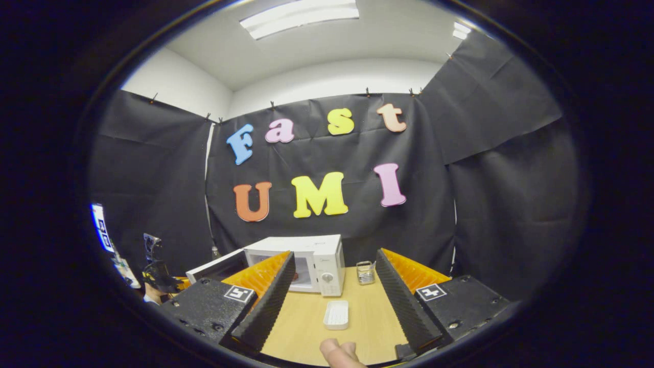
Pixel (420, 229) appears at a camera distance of 956 mm.
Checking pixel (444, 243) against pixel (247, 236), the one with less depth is pixel (444, 243).
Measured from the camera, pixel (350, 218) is 1038 mm away.
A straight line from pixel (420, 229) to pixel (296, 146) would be 1110 mm long.
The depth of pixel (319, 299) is 528 mm.
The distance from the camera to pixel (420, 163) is 1017 mm.
